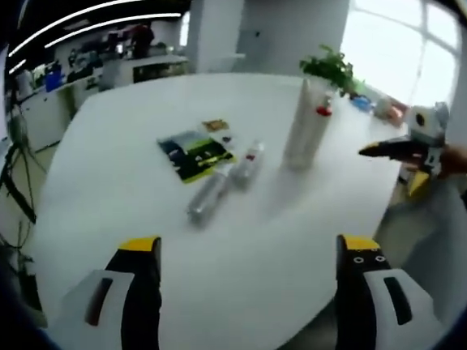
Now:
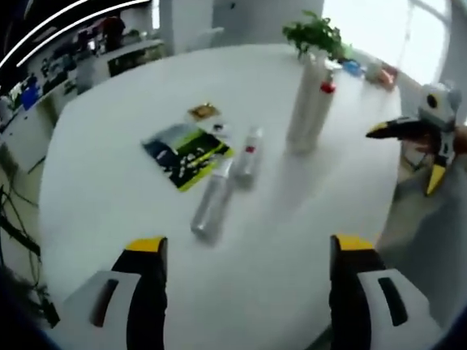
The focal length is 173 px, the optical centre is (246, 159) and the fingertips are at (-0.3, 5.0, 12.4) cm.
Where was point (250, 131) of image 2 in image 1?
[253, 144]
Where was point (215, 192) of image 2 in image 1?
[215, 186]
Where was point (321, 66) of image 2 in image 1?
[318, 91]
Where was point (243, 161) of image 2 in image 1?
[243, 166]
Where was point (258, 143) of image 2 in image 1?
[258, 154]
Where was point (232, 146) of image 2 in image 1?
[235, 155]
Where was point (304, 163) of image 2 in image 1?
[300, 177]
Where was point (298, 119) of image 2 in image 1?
[295, 137]
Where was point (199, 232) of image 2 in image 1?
[195, 216]
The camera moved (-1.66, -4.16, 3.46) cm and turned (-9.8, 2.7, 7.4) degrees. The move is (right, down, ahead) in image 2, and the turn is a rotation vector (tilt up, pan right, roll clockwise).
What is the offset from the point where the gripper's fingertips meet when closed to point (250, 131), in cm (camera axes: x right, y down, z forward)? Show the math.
In image 1: (253, 144)
Lens distortion: small
Without the rotation = (253, 144) rotated by (9.8, -2.7, -7.4) degrees = (241, 113)
Parallax in y = 113 − 131 = -18 px
Pixels from centre = 113 − 159 = -46 px
Depth = (focal length × move down − pixels from centre × move ahead) / parallax = (173 × (-4.16) − (-46) × 3.46) / (-18) = (-719.68 − (-159.16)) / (-18) = -560.52 / (-18) = 31.1 cm
Right of the camera = (x − centre x) × depth / focal length = (250 − 246) × 31.1 / 173 = 0.7 cm
Down from the camera = (y − centre y) × depth / focal length = (131 − 159) × 31.1 / 173 = -5.0 cm
Offset = (right, down, depth) − fingertips = (0.7, -5.0, 31.1) − (-0.3, 5.0, 12.4) = (1.0, -10.0, 18.7) cm
Would the fingertips close on that exact spot? no
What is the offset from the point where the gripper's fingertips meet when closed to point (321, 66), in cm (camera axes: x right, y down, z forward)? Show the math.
In image 1: (318, 91)
Lens distortion: too large to triangulate
Estimated depth ≈ 20.9 cm
Right of the camera ≈ 11.0 cm
Down from the camera ≈ -13.7 cm
Offset = (right, down, depth) − fingertips = (11.0, -13.7, 20.9) − (-0.3, 5.0, 12.4) = (11.3, -18.7, 8.5) cm
Would the fingertips close on that exact spot? no
